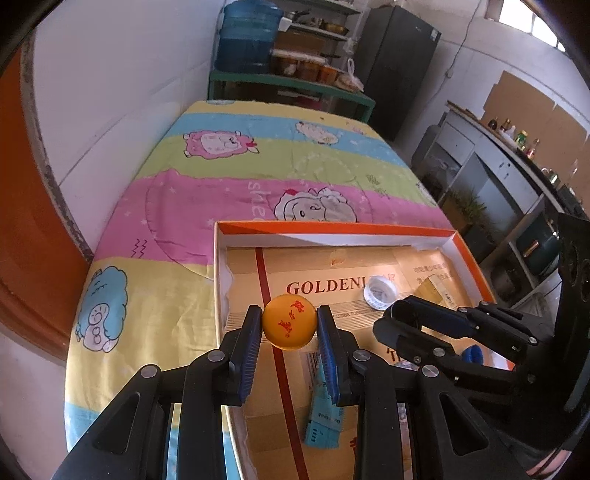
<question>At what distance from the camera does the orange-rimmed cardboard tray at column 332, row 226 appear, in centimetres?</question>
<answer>19.7 cm</answer>
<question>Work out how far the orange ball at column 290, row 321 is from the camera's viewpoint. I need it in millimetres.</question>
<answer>111 mm</answer>
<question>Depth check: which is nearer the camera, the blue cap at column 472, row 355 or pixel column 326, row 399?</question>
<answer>pixel column 326, row 399</answer>
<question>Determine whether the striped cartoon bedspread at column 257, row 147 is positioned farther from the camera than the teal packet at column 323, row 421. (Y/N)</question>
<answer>Y</answer>
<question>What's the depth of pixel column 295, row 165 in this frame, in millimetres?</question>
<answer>306 mm</answer>
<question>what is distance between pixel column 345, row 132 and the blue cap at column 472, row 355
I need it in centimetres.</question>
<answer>49.0 cm</answer>
